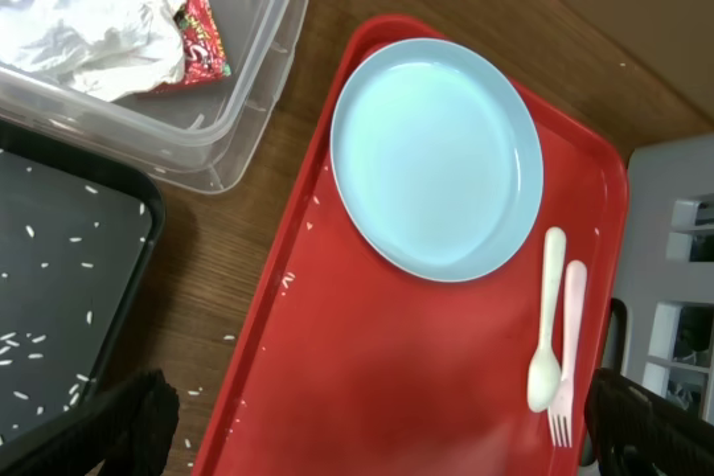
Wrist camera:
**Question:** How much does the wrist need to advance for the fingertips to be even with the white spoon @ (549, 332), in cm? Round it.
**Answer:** 23 centimeters

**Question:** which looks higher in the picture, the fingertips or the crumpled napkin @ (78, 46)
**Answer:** The crumpled napkin @ (78, 46)

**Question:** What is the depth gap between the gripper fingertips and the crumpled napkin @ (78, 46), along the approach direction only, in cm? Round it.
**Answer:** 18 centimeters

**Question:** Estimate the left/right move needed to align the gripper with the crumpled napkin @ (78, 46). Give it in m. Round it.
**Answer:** Left by 0.16 meters

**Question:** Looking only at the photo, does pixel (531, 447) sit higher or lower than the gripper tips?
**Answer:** Lower

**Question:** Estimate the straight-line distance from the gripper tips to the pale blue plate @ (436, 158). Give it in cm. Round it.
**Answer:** 27 centimeters

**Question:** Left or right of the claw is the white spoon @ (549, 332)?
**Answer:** Right

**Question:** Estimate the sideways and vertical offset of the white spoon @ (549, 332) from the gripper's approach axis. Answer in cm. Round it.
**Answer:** Right by 15 centimeters / down by 16 centimeters

